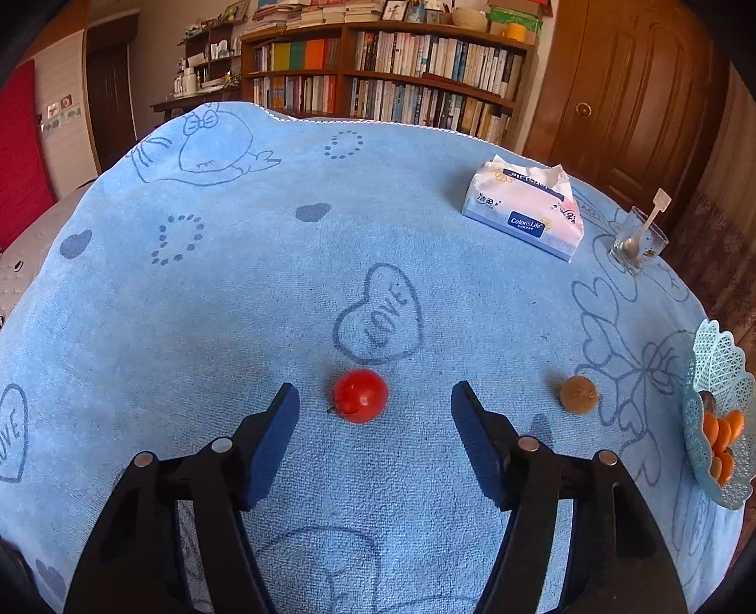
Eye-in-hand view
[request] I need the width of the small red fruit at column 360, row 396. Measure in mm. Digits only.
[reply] 27
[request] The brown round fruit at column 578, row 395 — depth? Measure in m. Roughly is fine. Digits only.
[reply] 0.14
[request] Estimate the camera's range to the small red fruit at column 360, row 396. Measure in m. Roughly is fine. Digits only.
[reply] 0.13
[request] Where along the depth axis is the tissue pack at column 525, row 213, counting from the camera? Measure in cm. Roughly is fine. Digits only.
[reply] 24
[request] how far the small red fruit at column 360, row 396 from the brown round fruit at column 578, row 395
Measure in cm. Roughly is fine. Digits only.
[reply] 13
